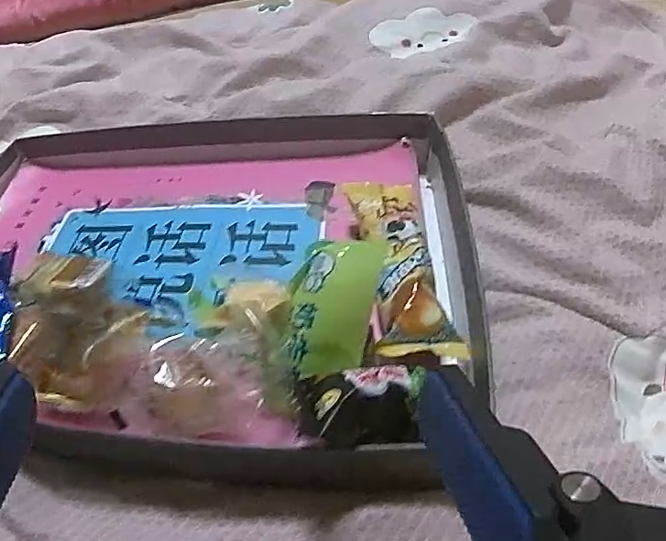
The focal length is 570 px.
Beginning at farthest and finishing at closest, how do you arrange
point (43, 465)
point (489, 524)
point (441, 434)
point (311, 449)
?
point (43, 465) → point (311, 449) → point (441, 434) → point (489, 524)

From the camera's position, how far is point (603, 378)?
0.233m

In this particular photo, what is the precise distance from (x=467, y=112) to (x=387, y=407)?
0.261m

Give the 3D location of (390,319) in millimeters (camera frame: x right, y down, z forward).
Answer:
(24, 21, 235)

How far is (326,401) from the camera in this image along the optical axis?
0.596 ft

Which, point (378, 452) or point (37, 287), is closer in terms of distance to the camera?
point (378, 452)

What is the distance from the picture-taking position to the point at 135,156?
0.368 m

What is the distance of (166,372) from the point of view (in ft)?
0.652

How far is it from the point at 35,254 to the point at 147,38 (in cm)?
29.1

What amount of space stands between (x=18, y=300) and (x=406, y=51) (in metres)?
0.375

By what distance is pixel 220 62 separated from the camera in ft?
1.421

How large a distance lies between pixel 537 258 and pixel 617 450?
0.112 metres

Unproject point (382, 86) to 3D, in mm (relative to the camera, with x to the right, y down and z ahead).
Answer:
(38, -131, 390)

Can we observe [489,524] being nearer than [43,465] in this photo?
Yes

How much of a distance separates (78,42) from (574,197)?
48.1 cm

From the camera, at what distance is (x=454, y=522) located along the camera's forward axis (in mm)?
187

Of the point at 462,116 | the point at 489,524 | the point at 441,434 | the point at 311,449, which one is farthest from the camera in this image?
the point at 462,116

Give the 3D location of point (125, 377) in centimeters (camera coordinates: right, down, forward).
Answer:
(-8.2, 4.4, 21.3)

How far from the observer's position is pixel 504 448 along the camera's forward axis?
9.2 centimetres

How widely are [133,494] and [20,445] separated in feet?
0.403

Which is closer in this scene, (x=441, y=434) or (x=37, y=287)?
(x=441, y=434)

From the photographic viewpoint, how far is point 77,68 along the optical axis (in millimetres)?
466

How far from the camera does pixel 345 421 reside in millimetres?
178
